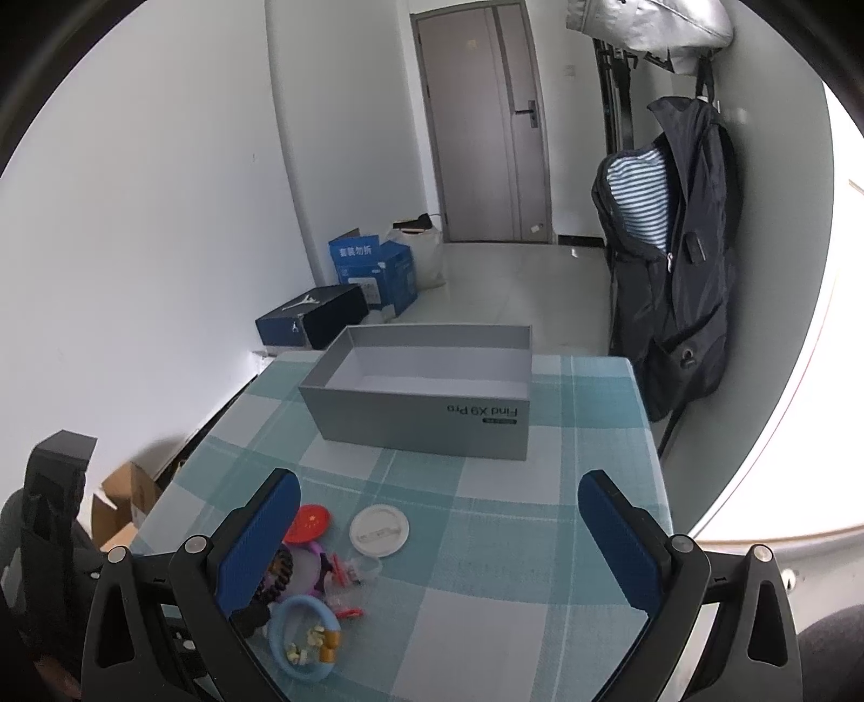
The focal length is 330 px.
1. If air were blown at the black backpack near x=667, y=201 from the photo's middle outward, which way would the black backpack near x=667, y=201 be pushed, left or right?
right
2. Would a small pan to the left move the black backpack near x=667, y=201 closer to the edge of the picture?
yes
